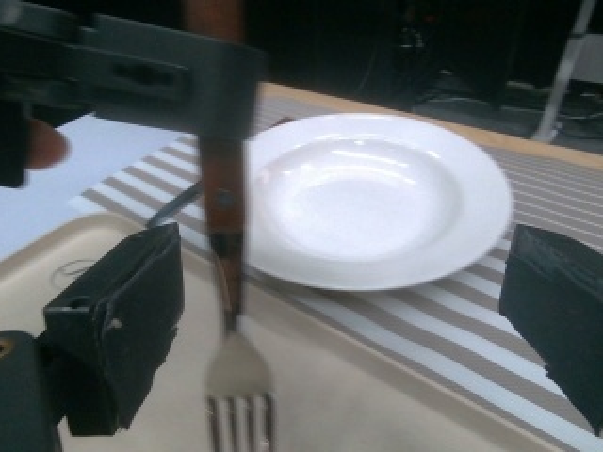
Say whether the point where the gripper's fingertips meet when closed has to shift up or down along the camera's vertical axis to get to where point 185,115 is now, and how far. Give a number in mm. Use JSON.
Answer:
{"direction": "up", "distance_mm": 33}

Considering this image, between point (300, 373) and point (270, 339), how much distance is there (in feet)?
0.091

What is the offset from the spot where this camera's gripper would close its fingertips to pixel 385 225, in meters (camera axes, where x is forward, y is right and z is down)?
(0.185, 0.052, -0.007)

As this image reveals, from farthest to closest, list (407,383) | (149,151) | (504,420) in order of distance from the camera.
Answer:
(149,151)
(407,383)
(504,420)

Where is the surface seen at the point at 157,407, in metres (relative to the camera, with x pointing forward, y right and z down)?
(0.208, -0.074, 0.093)

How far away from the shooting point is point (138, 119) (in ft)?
0.325

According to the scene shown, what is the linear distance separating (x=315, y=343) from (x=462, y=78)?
1.862m

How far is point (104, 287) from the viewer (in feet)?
0.209

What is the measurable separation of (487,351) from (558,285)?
0.167m

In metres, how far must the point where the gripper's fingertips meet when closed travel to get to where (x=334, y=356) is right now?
0.128

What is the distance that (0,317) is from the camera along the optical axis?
26.1cm

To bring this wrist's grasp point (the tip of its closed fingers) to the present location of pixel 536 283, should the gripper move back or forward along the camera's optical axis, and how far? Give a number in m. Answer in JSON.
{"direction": "back", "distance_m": 0.031}

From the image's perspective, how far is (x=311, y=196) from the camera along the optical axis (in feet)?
1.086

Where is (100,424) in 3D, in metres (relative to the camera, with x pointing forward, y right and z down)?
(0.065, -0.032, 0.032)

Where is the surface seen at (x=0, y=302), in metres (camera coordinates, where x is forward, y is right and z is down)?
(0.271, -0.201, 0.051)

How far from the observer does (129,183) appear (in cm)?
37.7

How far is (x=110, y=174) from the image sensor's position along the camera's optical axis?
0.393 metres

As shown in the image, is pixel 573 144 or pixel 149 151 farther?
pixel 573 144

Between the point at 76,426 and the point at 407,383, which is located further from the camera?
the point at 407,383

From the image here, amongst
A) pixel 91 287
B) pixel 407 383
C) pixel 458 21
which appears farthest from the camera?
pixel 458 21

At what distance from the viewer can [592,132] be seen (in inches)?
62.60

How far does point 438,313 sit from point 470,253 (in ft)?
0.134

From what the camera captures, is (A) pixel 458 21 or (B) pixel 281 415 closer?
(B) pixel 281 415

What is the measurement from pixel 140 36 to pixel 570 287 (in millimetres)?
102

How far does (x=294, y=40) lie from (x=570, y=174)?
1268mm

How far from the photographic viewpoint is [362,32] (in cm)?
142.7

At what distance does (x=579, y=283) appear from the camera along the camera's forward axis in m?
0.069
